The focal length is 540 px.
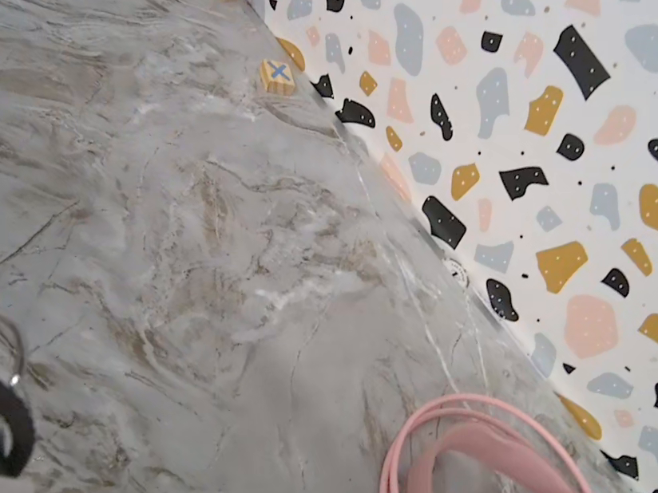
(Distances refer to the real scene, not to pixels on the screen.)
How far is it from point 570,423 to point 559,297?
118 mm

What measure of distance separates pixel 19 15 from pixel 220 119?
18.2cm

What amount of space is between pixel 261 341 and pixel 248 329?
0.013 m

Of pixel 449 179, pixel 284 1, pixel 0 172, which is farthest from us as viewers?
pixel 284 1

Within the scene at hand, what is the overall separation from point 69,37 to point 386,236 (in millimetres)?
331

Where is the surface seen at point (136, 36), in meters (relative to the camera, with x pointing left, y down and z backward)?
(0.182, -0.183, -0.534)

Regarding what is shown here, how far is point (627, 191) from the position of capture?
46.3 centimetres

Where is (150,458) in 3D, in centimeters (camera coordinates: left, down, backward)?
(11.2, 12.6, -32.6)

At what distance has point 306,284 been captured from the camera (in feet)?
1.510

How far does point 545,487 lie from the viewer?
1.322ft

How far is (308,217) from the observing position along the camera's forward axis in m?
0.505

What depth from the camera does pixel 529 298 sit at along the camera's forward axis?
0.548 metres

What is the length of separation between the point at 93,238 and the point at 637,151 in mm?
433

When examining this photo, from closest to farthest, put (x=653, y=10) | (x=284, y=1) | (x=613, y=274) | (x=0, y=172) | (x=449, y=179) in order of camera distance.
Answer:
(x=0, y=172)
(x=653, y=10)
(x=613, y=274)
(x=449, y=179)
(x=284, y=1)

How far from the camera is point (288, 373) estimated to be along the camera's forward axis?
403mm

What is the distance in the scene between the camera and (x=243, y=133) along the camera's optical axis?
20.75 inches

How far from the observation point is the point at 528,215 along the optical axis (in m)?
0.526

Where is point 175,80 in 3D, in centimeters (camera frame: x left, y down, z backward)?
(14.4, -14.3, -52.5)

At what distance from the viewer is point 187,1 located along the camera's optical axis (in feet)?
1.967

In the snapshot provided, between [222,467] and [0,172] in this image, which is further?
[0,172]

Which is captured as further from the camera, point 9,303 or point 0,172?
point 0,172

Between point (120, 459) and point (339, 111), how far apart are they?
0.438 m
